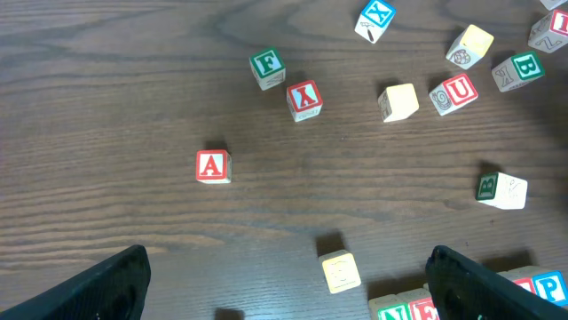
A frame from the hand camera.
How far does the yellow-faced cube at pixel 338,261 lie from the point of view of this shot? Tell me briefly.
Depth: 27.2 centimetres.

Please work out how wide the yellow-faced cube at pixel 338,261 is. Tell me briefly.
Something like 3.0 centimetres.

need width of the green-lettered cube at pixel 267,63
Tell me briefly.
3.4 centimetres or so.

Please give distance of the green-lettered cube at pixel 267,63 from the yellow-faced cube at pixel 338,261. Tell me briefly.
Just about 21.6 centimetres.

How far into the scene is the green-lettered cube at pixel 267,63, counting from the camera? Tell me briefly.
Around 31.1 centimetres.

